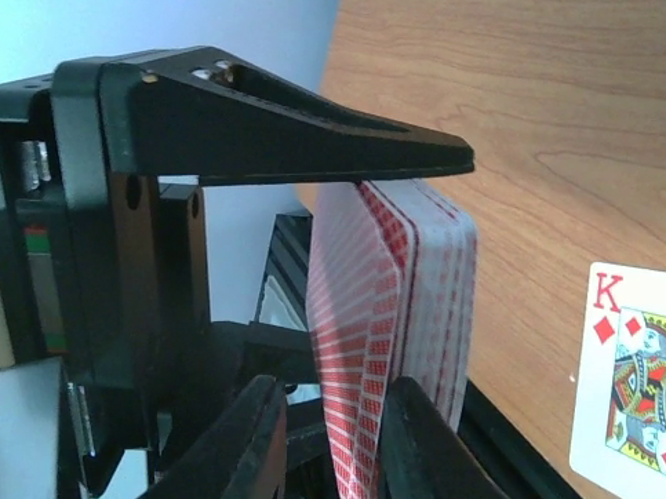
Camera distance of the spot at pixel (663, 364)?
19.8cm
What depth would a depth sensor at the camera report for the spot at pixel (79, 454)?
13.3cm
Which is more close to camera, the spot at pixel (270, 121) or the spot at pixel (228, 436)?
the spot at pixel (228, 436)
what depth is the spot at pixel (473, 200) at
29.4cm
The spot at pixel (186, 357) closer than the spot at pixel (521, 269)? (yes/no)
yes
